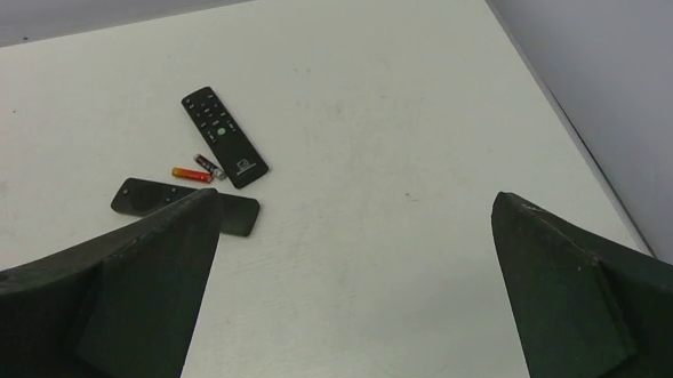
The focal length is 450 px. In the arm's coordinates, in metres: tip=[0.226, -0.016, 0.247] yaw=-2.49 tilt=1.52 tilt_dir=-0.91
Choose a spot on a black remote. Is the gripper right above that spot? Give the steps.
Black remote: pixel (234, 151)
Going straight down, the gripper lands at: (387, 363)
Gap right in the picture ≈ -0.152 m
Gap up in the picture ≈ 0.203 m
Picture right, in the arm's axes = (cos(yaw), sin(yaw)) = (cos(-2.49), sin(-2.49)) = (-0.795, -0.606)
Picture up, in the arm's axes = (-sin(yaw), cos(yaw)) = (0.606, -0.795)
Move = gap right × picture right + gap up × picture up = -0.152 × (-0.795, -0.606) + 0.203 × (0.606, -0.795) = (0.244, -0.069) m
New position = tip + move = (0.226, -0.016) + (0.244, -0.069) = (0.470, -0.085) m
Length of the move = √(0.244² + (-0.069)²) = 0.254 m
Lined up (within 0.02 m)? 0.254 ≥ 0.02, so no
